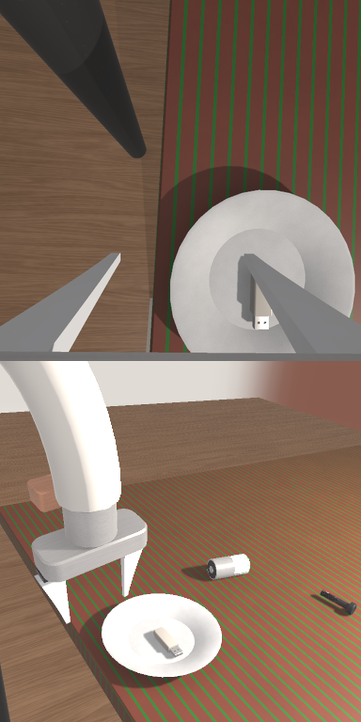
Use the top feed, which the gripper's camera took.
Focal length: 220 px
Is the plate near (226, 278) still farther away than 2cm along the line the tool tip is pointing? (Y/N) Y
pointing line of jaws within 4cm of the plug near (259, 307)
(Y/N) N
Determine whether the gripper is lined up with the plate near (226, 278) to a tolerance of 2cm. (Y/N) N
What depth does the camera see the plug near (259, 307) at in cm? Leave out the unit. 17.6
